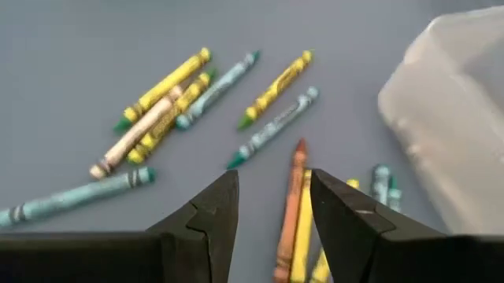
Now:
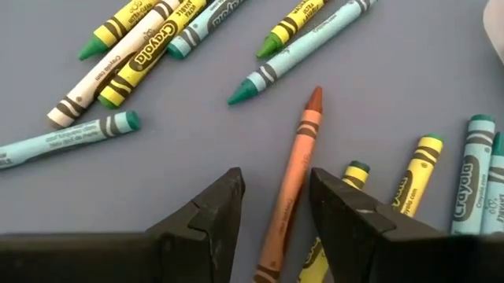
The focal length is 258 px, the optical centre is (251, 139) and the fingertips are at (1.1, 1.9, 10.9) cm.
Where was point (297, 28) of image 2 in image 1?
[262, 109]
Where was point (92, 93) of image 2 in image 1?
[121, 155]
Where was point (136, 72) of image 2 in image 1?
[153, 139]
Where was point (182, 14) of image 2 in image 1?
[184, 100]
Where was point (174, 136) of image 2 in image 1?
[181, 186]
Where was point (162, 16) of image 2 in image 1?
[170, 102]
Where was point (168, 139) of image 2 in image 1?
[177, 188]
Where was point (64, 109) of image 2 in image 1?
[101, 165]
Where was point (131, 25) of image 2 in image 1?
[148, 107]
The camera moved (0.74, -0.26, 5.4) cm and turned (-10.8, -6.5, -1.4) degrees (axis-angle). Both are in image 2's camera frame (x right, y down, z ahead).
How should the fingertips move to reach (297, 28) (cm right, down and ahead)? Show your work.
Match in image 1: (262, 109)
Lens distortion: small
With the camera's turn undone = (262, 109) rotated by (10.8, 6.5, 1.4) degrees = (294, 58)
Disparity in y = 58 - 28 = 30 px
Pixels from centre = 58 - 139 = -81 px
Depth = (focal length × move down - pixels from centre × move ahead) / disparity = (258 × (-0.26) - (-81) × 5.4) / 30 = (-67.08 - (-437.4)) / 30 = 370.32 / 30 = 12.3 cm
Right of the camera = (x - centre x) × depth / focal length = (297 - 251) × 12.3 / 258 = 2.2 cm
Down from the camera = (y - centre y) × depth / focal length = (28 - 139) × 12.3 / 258 = -5.3 cm
Offset = (right, down, depth) - fingertips = (2.2, -5.3, 12.3) - (1.1, 1.9, 10.9) = (1.1, -7.2, 1.4) cm
Would the fingertips close on that exact spot? no
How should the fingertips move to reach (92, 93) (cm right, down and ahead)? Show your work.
Match in image 1: (121, 155)
Lens distortion: small
With the camera's turn undone = (121, 155) rotated by (10.8, 6.5, 1.4) degrees = (155, 104)
Disparity in x = 155 - 92 = 63 px
Pixels from centre = 155 - 251 = -96 px
Depth = (focal length × move right - pixels from centre × move ahead) / disparity = (258 × 0.74 - (-96) × 5.4) / 63 = (190.92 - (-518.4)) / 63 = 709.32 / 63 = 11.3 cm
Right of the camera = (x - centre x) × depth / focal length = (92 - 251) × 11.3 / 258 = -7.0 cm
Down from the camera = (y - centre y) × depth / focal length = (93 - 139) × 11.3 / 258 = -2.0 cm
Offset = (right, down, depth) - fingertips = (-7.0, -2.0, 11.3) - (1.1, 1.9, 10.9) = (-8.1, -3.9, 0.4) cm
Would the fingertips close on that exact spot? no
